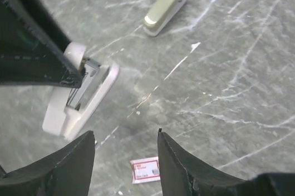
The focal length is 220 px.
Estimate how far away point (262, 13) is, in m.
0.397
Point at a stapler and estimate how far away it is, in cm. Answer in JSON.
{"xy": [82, 97], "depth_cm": 21.6}
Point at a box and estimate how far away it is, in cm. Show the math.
Pixel: (146, 170)
Edge pixels: (143, 159), (147, 182)
Size in pixels = sqrt((147 - 143)**2 + (182 - 159)**2) = 23 px
Physical size ~ 3.8 cm
Distance = focal length * physical size / size in pixels = 220 * 3.8 / 23 = 36.3 cm
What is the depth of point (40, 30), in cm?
16.2
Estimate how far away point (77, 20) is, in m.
0.447
